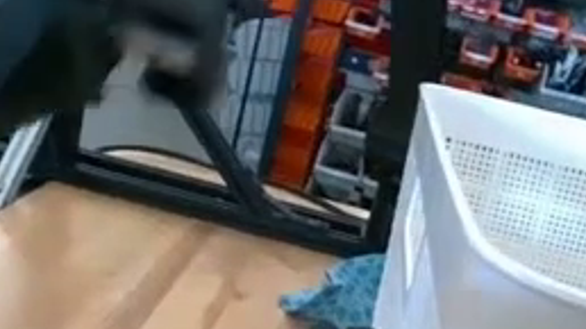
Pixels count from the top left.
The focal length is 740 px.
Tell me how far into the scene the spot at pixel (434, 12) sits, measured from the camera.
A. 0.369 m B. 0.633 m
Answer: B. 0.633 m
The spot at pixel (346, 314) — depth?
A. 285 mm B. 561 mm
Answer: B. 561 mm
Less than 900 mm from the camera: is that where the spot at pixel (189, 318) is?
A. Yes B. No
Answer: A. Yes
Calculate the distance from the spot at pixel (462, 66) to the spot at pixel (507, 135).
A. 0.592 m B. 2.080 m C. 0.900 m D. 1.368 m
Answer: B. 2.080 m
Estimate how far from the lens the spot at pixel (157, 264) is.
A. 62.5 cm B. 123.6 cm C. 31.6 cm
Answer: A. 62.5 cm
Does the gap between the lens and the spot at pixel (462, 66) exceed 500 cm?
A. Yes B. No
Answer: B. No
